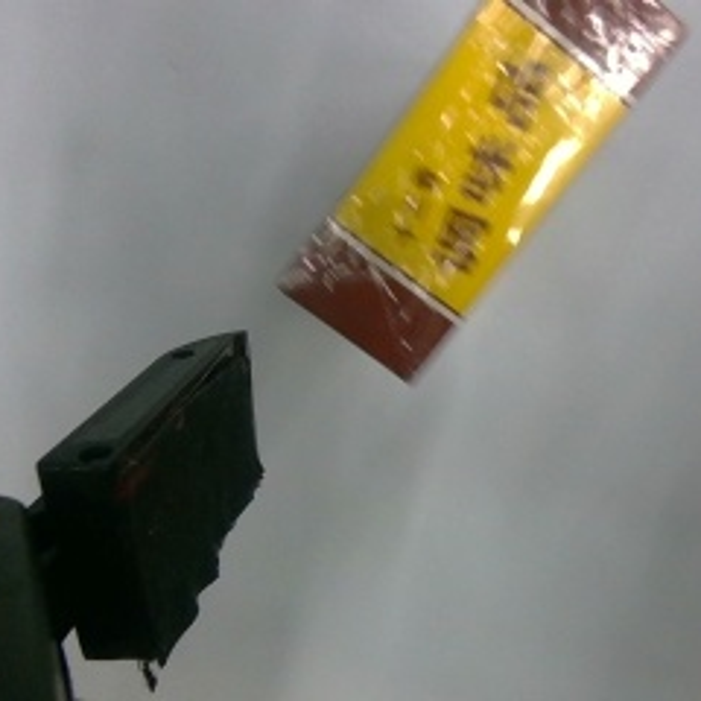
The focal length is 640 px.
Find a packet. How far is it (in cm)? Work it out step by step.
Pixel: (483, 176)
Endpoints: (412, 103), (548, 204)
Size in pixels = sqrt((548 - 412)^2 + (204 - 103)^2) = 169 px
Real size: about 2.2 cm
Distance from the camera = focal length * real size / size in pixels = 640 * 2.2 / 169 = 8.3 cm
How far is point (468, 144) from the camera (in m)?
0.081
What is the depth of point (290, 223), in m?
0.203
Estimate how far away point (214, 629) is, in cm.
23.6
